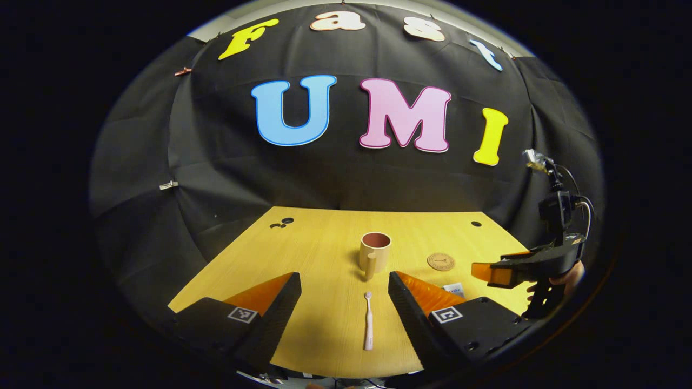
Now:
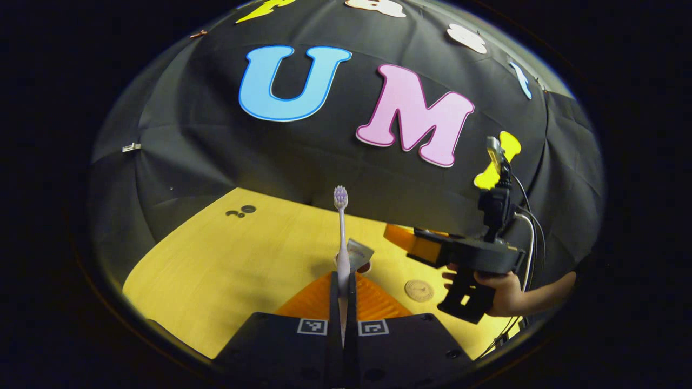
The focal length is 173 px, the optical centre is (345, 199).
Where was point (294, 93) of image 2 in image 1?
[303, 120]
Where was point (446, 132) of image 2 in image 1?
[433, 123]
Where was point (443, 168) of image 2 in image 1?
[440, 153]
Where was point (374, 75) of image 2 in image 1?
[359, 91]
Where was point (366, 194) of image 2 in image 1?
[382, 190]
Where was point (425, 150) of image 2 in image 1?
[419, 142]
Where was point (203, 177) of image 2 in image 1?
[242, 201]
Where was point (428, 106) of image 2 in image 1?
[410, 105]
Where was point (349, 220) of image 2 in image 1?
[373, 215]
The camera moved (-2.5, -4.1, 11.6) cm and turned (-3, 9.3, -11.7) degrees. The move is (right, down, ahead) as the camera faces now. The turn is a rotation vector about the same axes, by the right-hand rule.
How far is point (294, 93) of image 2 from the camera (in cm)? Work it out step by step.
Same point in image 1: (303, 120)
Lens distortion: too large to triangulate
Depth by eye ≈ 38.4 cm
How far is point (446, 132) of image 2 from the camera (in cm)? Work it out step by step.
Same point in image 1: (433, 123)
Lens distortion: too large to triangulate
Depth by eye ≈ 45.1 cm
